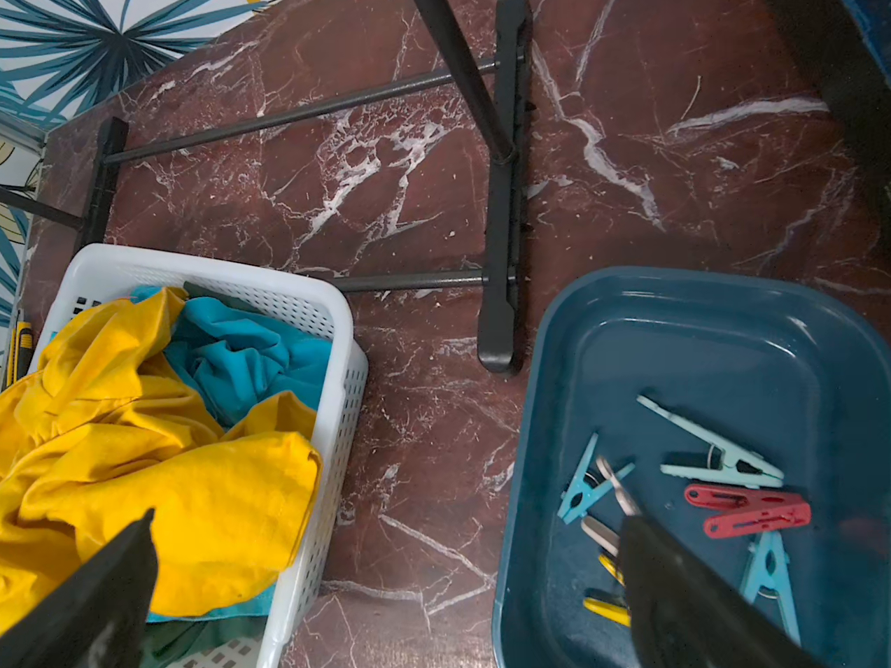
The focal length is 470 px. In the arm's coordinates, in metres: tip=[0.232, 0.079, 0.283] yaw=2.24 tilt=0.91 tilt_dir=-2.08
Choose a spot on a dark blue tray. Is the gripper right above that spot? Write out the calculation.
Dark blue tray: at (547, 441)
Spot straight below the gripper: (559, 489)
Offset right in the picture: about -0.002 m
Offset up in the picture: about 0.027 m
Picture right, in the arm's axes = (cos(yaw), sin(yaw)) = (cos(2.24), sin(2.24)) = (-0.620, 0.784)
Picture up, in the arm's axes = (-sin(yaw), cos(yaw)) = (-0.784, -0.620)
Move = offset right * picture right + offset up * picture up = -0.002 * (-0.620, 0.784) + 0.027 * (-0.784, -0.620) = (-0.020, -0.018) m
Target = tip + move = (0.232, 0.079) + (-0.020, -0.018) = (0.212, 0.061) m
Distance to move = sqrt((-0.020)^2 + (-0.018)^2) = 0.027 m
Lined up (within 0.02 m)? 0.027 >= 0.02, so no
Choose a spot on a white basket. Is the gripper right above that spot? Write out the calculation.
White basket: at (343, 369)
Spot straight below the gripper: (559, 489)
Offset right in the picture: about -0.115 m
Offset up in the picture: about 0.066 m
Picture right, in the arm's axes = (cos(yaw), sin(yaw)) = (cos(2.24), sin(2.24)) = (-0.620, 0.784)
Picture up, in the arm's axes = (-sin(yaw), cos(yaw)) = (-0.784, -0.620)
Move = offset right * picture right + offset up * picture up = -0.115 * (-0.620, 0.784) + 0.066 * (-0.784, -0.620) = (0.020, -0.131) m
Target = tip + move = (0.232, 0.079) + (0.020, -0.131) = (0.252, -0.052) m
Distance to move = sqrt(0.020^2 + (-0.131)^2) = 0.133 m
Lined up (within 0.02 m)? 0.133 >= 0.02, so no
